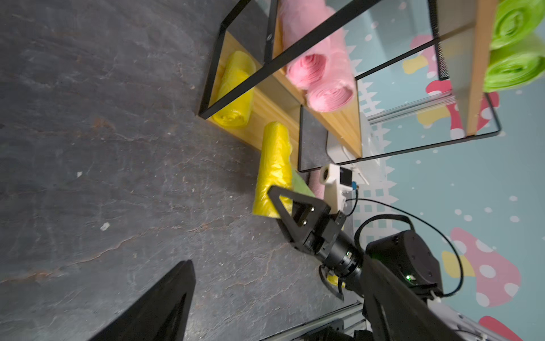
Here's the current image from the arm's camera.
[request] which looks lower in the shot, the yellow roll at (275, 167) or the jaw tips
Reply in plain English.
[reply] The jaw tips are lower in the shot.
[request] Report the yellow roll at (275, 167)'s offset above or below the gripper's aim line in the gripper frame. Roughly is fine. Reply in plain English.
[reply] Move 4 cm down.
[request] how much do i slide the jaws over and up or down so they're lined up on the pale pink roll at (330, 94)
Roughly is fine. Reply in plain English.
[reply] Just 7 cm right and 5 cm up.
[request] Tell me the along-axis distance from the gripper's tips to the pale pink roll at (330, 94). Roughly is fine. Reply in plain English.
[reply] The pale pink roll at (330, 94): 19 cm.
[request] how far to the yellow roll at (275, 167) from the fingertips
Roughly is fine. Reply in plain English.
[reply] It measures 19 cm.
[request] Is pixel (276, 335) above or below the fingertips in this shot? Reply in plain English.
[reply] Pixel (276, 335) appears below the fingertips in the shot.
